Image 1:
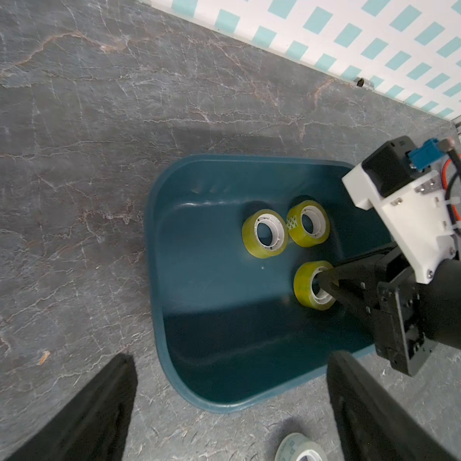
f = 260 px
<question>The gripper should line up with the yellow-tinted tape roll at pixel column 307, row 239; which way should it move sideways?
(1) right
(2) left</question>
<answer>(1)</answer>
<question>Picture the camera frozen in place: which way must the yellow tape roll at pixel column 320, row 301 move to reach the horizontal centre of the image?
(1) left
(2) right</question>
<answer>(1)</answer>
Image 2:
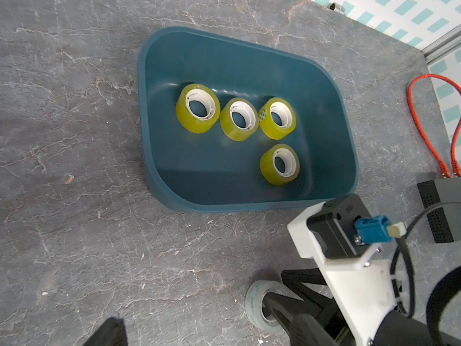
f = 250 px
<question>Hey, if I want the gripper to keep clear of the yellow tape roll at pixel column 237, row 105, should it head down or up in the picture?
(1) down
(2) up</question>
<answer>(1)</answer>
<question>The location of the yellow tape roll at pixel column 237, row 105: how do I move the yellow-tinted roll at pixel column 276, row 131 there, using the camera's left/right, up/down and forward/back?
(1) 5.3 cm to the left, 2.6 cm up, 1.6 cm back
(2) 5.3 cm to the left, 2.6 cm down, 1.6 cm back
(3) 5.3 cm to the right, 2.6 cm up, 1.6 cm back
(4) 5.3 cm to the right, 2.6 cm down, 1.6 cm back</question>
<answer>(1)</answer>
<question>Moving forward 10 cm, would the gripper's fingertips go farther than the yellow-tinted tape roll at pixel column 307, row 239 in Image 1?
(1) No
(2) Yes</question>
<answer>(1)</answer>
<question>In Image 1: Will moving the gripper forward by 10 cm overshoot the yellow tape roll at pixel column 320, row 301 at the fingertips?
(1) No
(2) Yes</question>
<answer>(1)</answer>
